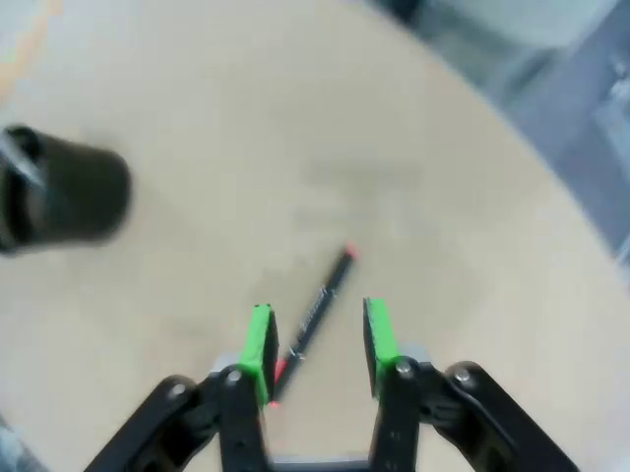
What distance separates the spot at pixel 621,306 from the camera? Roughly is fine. approximately 24 centimeters
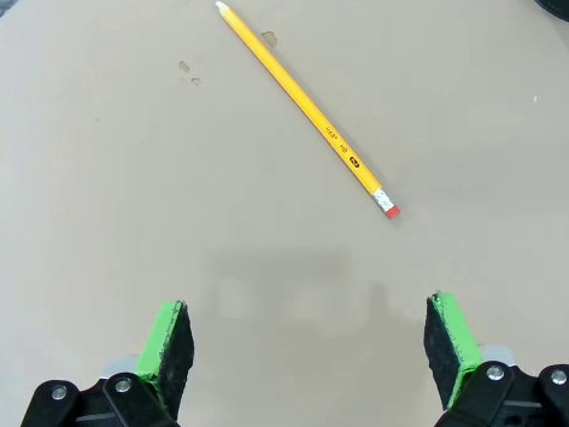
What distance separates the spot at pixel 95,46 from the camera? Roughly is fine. approximately 28 centimeters
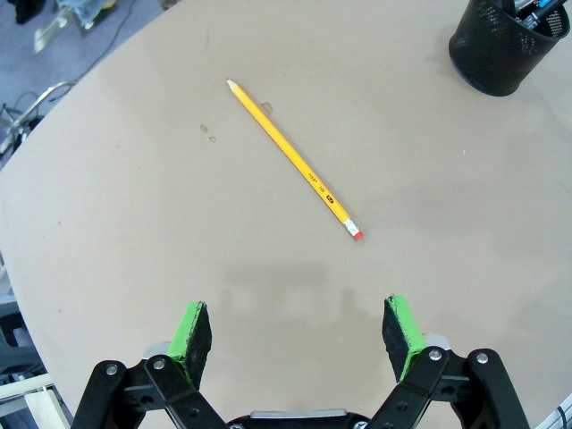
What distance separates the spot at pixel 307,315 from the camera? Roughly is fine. approximately 24 centimeters
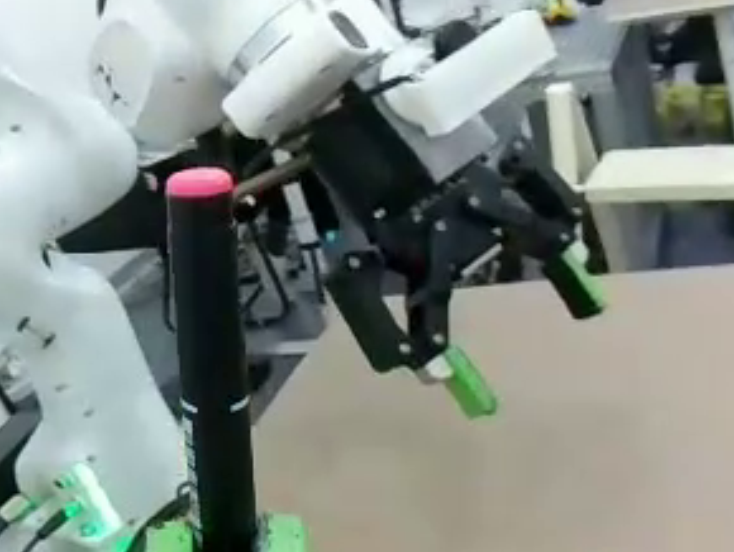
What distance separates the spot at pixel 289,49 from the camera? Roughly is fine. approximately 40 centimeters
